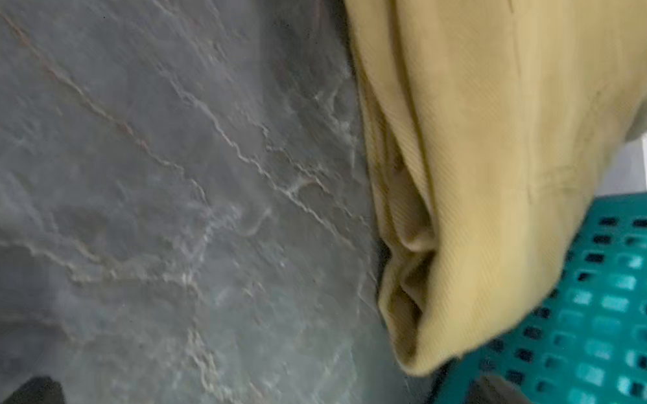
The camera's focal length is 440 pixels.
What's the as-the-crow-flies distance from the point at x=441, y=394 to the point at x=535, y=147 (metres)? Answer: 0.12m
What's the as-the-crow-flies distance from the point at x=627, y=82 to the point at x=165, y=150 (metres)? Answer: 0.24m
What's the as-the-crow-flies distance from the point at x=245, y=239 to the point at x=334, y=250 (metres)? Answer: 0.04m
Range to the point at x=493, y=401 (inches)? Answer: 4in
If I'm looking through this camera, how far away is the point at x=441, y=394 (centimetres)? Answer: 23cm
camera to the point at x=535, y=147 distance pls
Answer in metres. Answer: 0.18m
